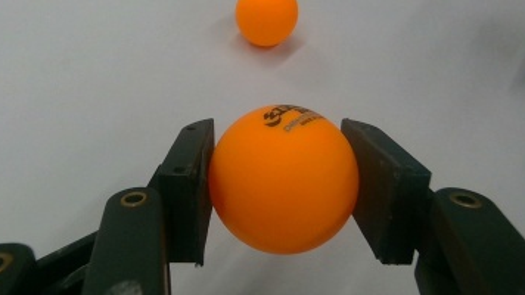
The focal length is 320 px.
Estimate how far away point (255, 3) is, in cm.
19.2
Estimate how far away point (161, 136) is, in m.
0.174
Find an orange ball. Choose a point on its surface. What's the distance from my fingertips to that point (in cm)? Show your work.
Where the fingertips would meet: pixel (273, 147), depth ≈ 11.2 cm
Orange ball: pixel (267, 11), depth ≈ 19.2 cm
Forward = object depth - fingertip depth = 19.2 - 11.2 = 8.0 cm
Right of the fingertips ≈ 0.4 cm
Down from the fingertips ≈ -8.0 cm
Distance = sqrt(forward^2 + right^2 + down^2) = sqrt(8.0^2 + 0.4^2 + (-8.0)^2) = 11.3 cm
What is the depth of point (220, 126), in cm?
18.0
